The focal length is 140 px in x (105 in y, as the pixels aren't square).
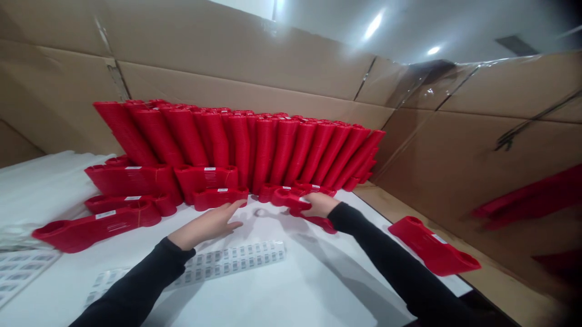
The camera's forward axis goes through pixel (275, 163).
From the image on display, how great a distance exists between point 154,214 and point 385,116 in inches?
36.29

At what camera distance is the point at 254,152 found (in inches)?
16.84

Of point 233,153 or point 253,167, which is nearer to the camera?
point 233,153

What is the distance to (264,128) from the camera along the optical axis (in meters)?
0.378

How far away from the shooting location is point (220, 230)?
0.265 metres

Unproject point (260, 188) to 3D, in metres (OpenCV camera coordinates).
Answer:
(-0.050, 0.109, 0.466)

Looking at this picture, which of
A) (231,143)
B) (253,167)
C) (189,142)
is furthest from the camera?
(253,167)

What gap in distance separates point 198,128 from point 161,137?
8.3 cm

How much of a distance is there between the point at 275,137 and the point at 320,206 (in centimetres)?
26.4

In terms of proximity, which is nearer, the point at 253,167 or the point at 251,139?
the point at 251,139

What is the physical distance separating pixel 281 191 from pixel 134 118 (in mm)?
381

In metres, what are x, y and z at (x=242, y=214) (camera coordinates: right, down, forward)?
(-0.098, 0.201, 0.423)

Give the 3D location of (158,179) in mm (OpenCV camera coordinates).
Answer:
(-291, 54, 354)

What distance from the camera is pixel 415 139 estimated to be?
54.0 centimetres

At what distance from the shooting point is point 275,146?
0.432 metres

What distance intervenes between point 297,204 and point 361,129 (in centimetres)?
36.6

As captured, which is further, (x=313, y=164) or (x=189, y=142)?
(x=313, y=164)

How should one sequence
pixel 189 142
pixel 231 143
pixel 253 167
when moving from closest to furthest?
1. pixel 189 142
2. pixel 231 143
3. pixel 253 167

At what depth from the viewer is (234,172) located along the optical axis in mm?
394

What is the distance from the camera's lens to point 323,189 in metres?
0.488

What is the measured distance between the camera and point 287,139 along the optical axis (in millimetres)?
411

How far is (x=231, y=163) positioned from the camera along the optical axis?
424 millimetres

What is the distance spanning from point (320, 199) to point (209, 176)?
0.957ft
